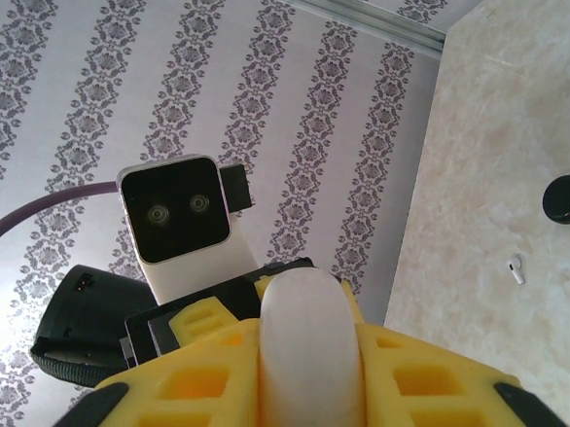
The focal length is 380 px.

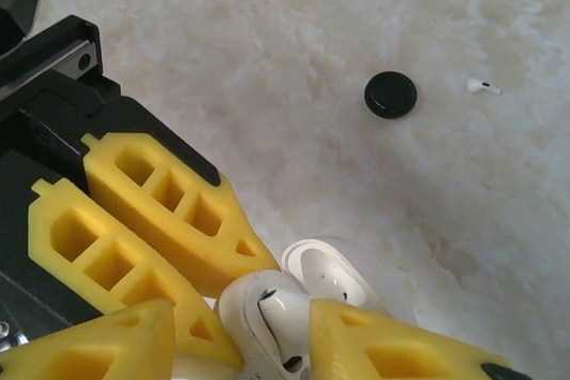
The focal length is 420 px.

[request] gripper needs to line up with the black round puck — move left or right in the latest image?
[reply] right
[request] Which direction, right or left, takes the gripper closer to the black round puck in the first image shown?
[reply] right
